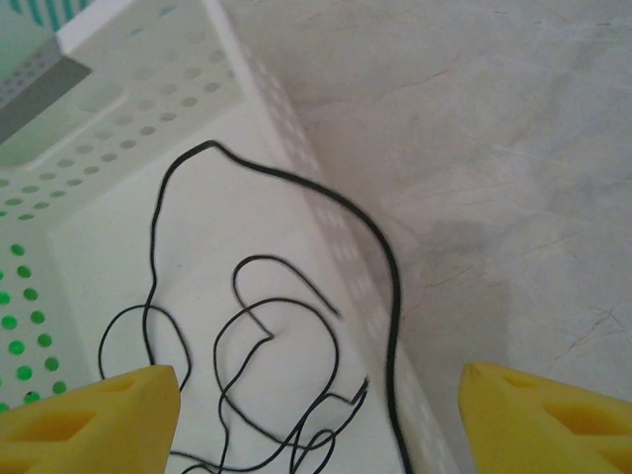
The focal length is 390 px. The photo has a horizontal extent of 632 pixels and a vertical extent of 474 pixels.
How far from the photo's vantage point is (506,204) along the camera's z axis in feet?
0.56

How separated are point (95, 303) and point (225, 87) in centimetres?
15.7

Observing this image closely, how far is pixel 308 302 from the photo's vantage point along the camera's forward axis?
0.20 metres

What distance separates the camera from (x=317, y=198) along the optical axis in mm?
129

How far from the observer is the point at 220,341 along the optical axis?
0.701 ft

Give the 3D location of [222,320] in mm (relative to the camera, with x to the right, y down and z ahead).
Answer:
(-49, 45, 213)

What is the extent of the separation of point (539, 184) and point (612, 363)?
8.0 centimetres

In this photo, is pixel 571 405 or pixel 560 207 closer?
pixel 571 405

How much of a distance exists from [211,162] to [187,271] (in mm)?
63

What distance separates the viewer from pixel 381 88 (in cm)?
19.0

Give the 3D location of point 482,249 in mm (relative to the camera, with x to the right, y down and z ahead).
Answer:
(77, 5, 174)

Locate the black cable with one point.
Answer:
[268, 336]

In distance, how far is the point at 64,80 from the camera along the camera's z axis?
157 millimetres

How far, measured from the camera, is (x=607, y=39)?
159 mm

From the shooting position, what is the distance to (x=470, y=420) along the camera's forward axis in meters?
0.09

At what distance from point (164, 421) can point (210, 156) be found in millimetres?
157

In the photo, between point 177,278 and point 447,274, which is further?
point 177,278

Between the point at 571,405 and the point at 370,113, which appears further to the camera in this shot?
the point at 370,113
